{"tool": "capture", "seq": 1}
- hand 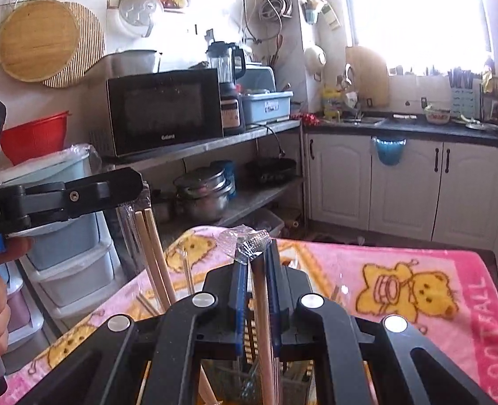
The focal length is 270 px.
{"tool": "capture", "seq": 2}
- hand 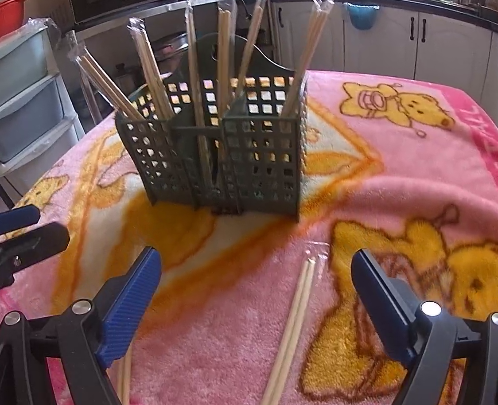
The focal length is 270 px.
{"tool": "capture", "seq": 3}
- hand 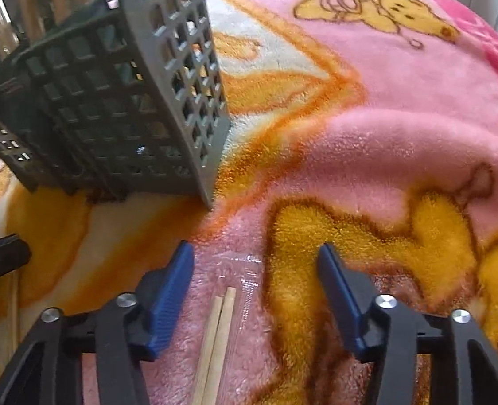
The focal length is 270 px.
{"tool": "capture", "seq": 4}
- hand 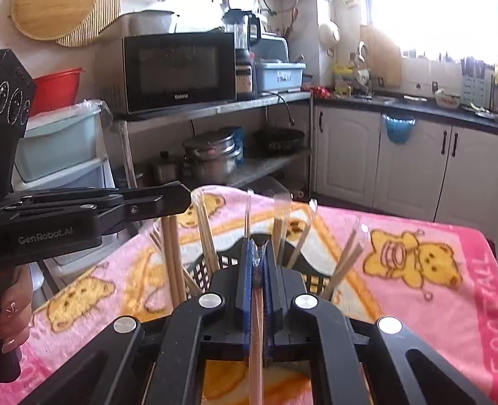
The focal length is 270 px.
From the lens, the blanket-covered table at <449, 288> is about 0.37m away.
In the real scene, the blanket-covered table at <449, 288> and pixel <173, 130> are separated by 1.30m, point to point.
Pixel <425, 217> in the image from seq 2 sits 0.23m from the camera.
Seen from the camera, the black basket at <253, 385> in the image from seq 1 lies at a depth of 0.26m.
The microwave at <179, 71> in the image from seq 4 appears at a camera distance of 0.80m.
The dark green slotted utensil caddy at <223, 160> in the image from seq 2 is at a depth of 0.23m.
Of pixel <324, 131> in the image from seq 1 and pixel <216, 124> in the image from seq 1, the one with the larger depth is pixel <324, 131> in the image from seq 1.
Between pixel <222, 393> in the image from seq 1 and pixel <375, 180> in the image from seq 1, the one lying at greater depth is pixel <375, 180> in the image from seq 1.
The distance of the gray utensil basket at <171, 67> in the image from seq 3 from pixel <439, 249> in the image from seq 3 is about 0.15m.
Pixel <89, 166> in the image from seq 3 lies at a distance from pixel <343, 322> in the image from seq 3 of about 0.14m.
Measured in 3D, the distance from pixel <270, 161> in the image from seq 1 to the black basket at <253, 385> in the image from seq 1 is 1.52m.
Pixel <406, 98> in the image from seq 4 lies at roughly 1.51m from the camera.
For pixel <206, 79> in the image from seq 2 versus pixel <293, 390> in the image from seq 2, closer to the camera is pixel <293, 390> in the image from seq 2.
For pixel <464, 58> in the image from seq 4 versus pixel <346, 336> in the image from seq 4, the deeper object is pixel <464, 58> in the image from seq 4.
